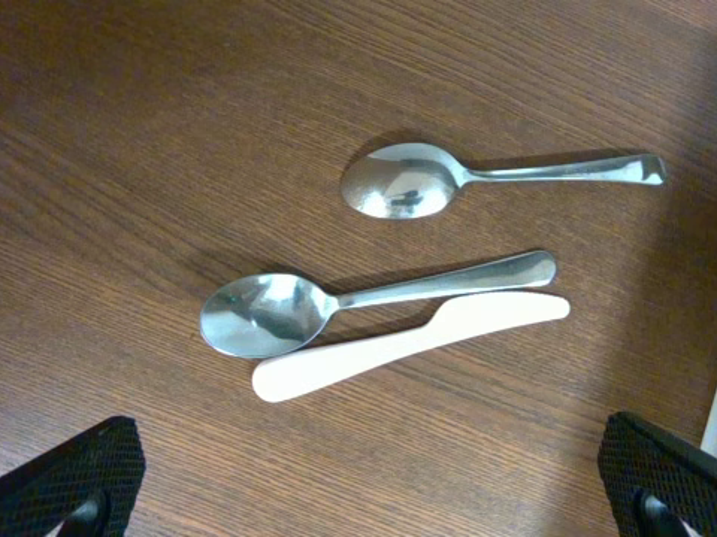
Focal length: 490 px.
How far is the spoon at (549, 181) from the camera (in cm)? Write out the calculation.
Real size ≈ 18.9 cm
Opposite edges: (342, 181), (662, 181)
Apparent size = 662 - 342 = 320 px
Depth = focal length * real size / apparent size = 490 * 18.9 / 320 = 28.9 cm
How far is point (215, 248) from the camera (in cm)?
25.6
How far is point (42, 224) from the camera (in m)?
0.249
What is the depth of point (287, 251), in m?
0.259
